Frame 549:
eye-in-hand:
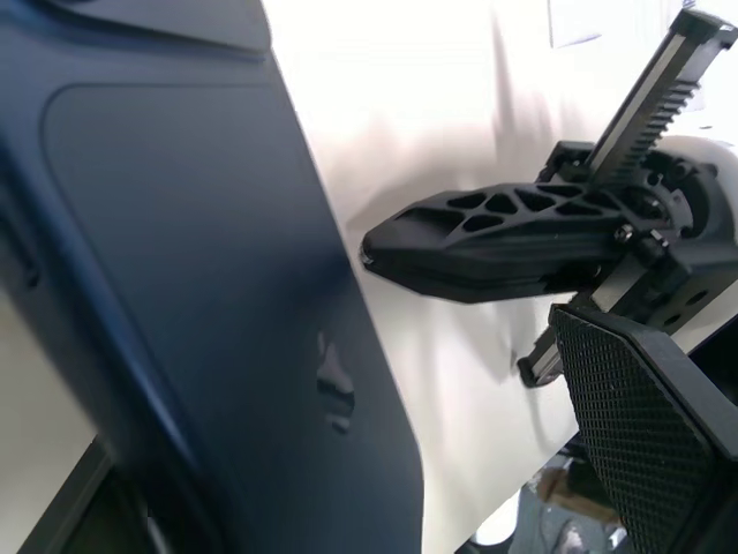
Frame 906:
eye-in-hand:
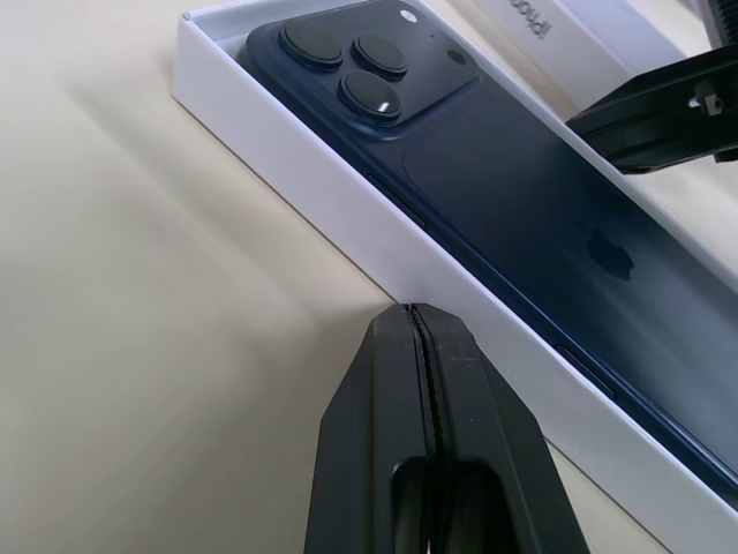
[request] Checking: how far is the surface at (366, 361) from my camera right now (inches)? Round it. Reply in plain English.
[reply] It's roughly 3 inches from the lens.
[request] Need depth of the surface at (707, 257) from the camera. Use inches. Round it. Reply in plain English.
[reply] It's about 6 inches away.
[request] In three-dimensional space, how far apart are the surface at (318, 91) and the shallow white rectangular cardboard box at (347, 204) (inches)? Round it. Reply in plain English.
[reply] It's about 1 inch.
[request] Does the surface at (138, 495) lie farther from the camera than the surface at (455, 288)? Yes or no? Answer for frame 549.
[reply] No
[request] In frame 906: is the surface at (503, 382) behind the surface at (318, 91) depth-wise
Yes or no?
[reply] No
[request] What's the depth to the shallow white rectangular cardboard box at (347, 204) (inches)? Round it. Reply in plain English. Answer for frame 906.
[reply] Estimated at 4 inches.
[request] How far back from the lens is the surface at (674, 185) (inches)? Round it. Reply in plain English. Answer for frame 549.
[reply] Depth: 6 inches.
